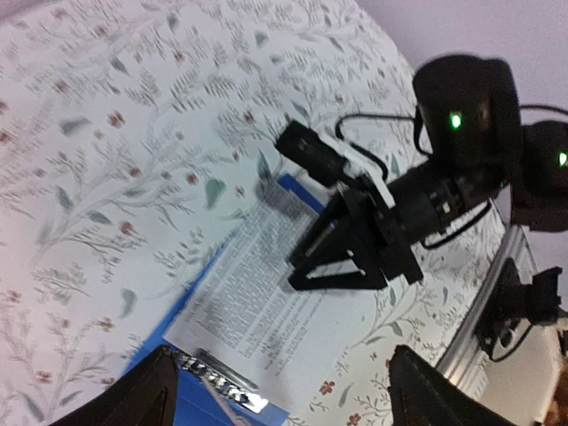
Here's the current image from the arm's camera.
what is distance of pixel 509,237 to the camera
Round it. 20 inches
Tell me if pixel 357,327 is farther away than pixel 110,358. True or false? true
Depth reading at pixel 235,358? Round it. 10 inches
